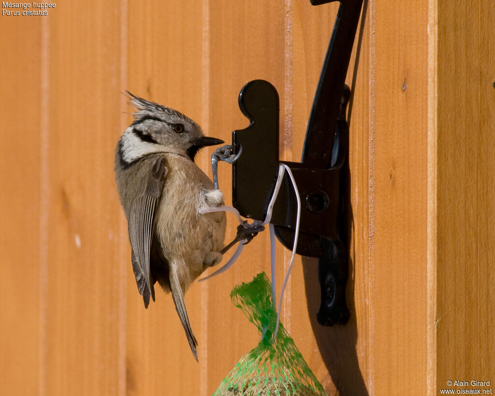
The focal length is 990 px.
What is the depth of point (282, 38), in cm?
47.3
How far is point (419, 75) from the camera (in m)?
0.39
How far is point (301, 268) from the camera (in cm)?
46.1
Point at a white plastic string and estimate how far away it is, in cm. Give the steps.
Location: (271, 238)
Edge pixels: (272, 340), (282, 164)
Size in pixels = √((282 - 272)² + (340 - 164)²) = 176 px
True size ≈ 7.5 cm
Distance from the camera = focal length × true size / size in pixels = 990 × 7.5 / 176 = 42.2 cm
